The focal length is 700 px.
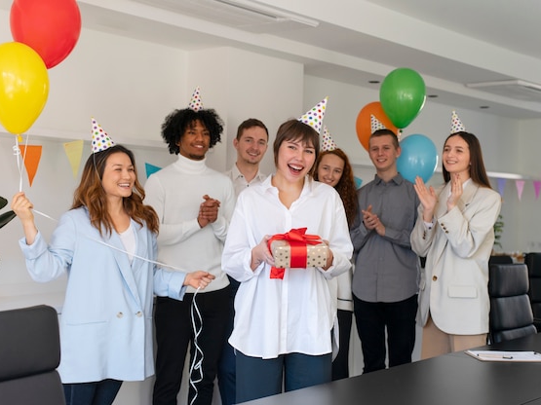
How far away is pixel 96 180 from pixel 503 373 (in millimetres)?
1636

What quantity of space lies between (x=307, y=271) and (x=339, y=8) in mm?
2369

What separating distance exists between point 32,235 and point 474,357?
162 centimetres

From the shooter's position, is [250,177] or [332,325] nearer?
[332,325]

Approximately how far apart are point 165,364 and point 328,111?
3.17 m

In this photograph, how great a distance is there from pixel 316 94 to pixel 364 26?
1196 mm

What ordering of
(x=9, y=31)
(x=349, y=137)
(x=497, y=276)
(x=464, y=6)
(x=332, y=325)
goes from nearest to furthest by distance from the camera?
1. (x=332, y=325)
2. (x=497, y=276)
3. (x=9, y=31)
4. (x=464, y=6)
5. (x=349, y=137)

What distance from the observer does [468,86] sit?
6387 millimetres

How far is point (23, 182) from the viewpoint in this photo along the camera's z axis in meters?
3.92

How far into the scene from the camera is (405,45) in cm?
492

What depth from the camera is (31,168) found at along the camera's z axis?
3.52 metres

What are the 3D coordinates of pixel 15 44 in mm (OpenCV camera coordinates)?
(-993, -616, 2726)

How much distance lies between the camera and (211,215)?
10.7 feet

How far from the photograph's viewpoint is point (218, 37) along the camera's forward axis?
438 cm

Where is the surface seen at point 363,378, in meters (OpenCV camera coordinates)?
(0.28, 0.53, 2.10)

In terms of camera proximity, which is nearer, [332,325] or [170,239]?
[332,325]

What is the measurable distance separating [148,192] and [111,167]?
647 millimetres

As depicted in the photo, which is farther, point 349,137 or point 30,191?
point 349,137

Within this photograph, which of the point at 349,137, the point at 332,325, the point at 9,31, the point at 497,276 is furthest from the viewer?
the point at 349,137

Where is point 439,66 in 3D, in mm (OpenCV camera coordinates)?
(1349, -1088, 5616)

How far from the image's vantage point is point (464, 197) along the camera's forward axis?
331cm

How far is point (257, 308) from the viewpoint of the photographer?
2533 mm

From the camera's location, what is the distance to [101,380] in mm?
2602
